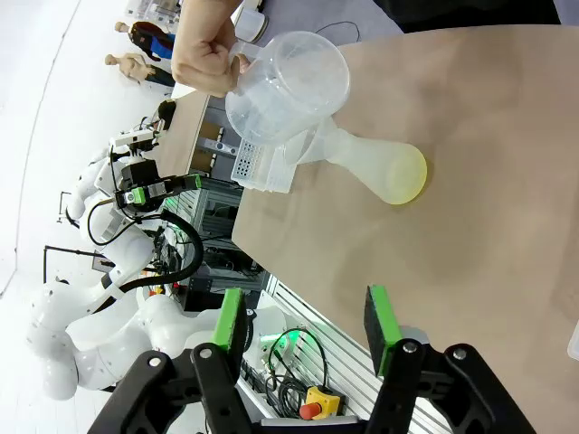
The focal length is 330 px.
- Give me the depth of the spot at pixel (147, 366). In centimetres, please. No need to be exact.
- That's 9 cm.
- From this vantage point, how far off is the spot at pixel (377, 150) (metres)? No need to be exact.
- Roughly 0.45 m.
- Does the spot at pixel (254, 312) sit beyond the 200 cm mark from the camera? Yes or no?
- no
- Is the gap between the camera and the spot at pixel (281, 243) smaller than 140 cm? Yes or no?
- yes
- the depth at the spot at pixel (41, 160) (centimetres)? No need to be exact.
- Maybe 332 cm.
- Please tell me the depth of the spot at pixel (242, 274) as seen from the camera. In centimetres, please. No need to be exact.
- I'd estimate 216 cm.
